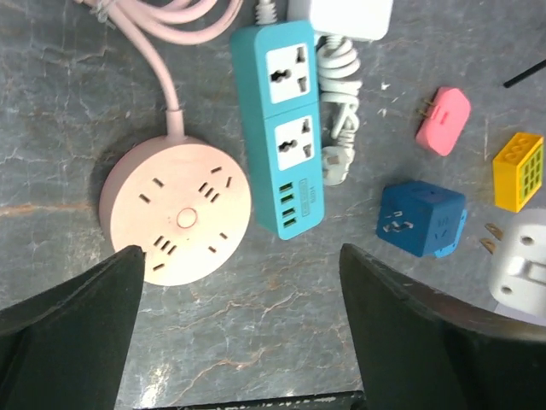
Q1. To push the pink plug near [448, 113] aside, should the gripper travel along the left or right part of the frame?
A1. right

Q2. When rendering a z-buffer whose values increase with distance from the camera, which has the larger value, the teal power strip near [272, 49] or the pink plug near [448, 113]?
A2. the pink plug

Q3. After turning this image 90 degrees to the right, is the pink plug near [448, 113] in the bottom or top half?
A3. bottom

